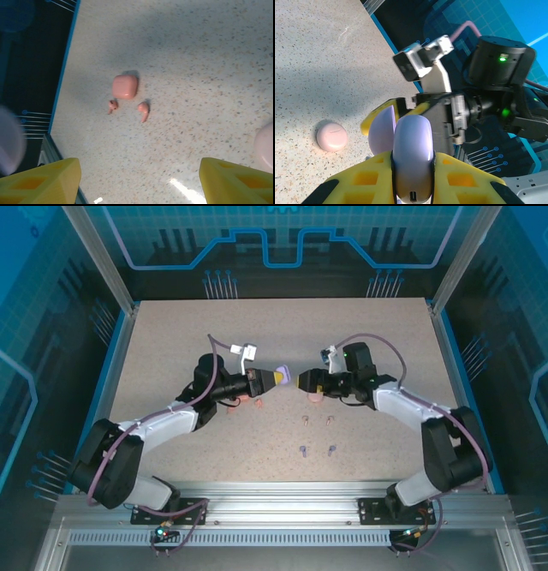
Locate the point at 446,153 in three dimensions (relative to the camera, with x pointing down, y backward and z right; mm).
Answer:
(51, -161, 35)

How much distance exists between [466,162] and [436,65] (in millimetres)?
616

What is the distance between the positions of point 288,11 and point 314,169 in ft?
1.09

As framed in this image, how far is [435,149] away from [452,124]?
0.03 m

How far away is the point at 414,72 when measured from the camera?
0.672 feet

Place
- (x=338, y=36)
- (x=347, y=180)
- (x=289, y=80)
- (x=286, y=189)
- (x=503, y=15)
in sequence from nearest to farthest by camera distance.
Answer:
(x=347, y=180) → (x=286, y=189) → (x=289, y=80) → (x=338, y=36) → (x=503, y=15)

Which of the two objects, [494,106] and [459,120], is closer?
[459,120]

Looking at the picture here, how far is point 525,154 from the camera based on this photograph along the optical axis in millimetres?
649

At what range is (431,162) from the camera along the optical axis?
7.7 cm

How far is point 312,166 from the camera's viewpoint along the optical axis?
0.24 meters

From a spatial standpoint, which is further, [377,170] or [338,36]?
[338,36]

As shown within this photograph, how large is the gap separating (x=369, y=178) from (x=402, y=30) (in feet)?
2.39

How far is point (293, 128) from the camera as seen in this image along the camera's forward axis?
244 mm

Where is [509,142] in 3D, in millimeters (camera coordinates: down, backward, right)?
(163, -660, 393)

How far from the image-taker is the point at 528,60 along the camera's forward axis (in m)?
0.20

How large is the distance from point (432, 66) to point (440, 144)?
94 millimetres

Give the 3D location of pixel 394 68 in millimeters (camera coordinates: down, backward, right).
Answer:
(-124, -611, -63)

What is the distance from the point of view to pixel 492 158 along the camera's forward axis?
70.0 cm

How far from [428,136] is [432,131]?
0.07 m

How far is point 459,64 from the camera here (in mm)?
661

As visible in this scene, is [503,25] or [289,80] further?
[503,25]

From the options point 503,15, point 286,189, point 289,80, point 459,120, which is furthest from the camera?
point 503,15

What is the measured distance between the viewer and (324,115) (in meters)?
0.30
